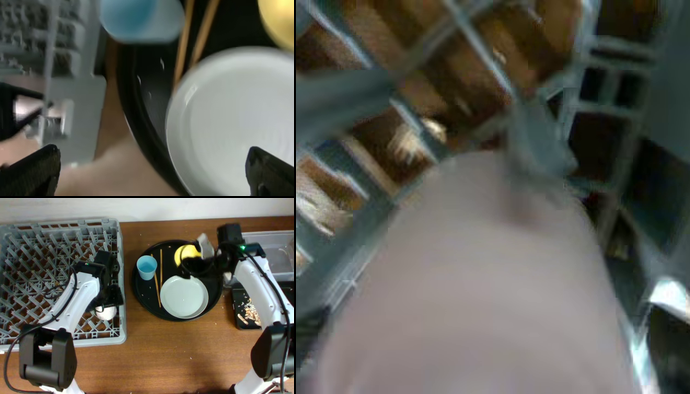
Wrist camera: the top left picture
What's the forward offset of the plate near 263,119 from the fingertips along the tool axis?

About 0.112 m along the axis.

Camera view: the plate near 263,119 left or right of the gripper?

Confirmed: right.

